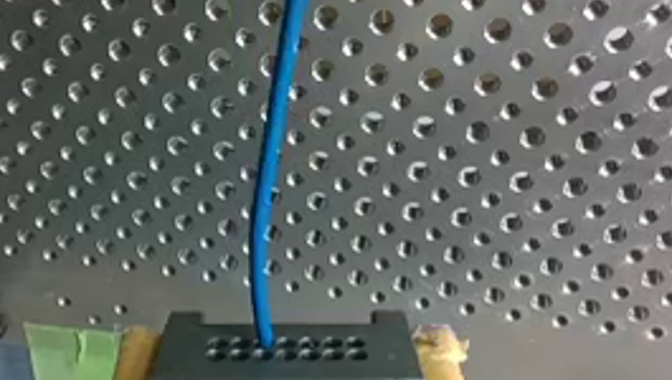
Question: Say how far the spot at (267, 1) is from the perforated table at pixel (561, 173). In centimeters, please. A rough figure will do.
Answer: ~13 cm.

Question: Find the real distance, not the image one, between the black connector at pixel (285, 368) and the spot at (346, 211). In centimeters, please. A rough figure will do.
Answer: ~22 cm.

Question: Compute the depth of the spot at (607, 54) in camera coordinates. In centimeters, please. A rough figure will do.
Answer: ~28 cm.

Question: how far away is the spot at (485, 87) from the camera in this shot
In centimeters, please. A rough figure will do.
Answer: ~29 cm.

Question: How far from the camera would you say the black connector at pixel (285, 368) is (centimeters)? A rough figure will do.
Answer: ~11 cm.

